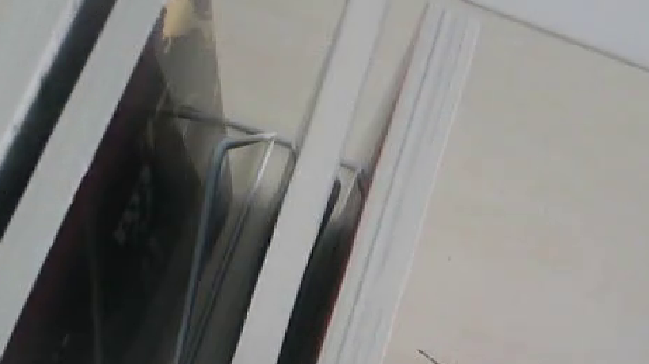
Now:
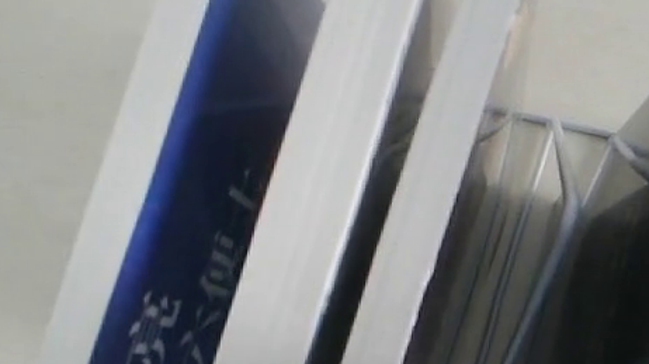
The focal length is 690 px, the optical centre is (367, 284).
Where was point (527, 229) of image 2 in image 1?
[246, 230]
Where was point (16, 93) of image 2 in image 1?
out of view
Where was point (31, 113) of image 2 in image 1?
out of view
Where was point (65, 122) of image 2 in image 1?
out of view
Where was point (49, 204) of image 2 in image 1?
out of view
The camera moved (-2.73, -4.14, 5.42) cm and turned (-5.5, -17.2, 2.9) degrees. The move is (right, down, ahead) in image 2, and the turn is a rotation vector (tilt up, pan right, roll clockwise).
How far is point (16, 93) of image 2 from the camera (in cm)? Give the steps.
In image 1: out of view, so can't triangulate
Estimated depth ≈ 38.1 cm
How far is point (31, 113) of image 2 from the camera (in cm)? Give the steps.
In image 1: out of view, so can't triangulate
Estimated depth ≈ 37.8 cm
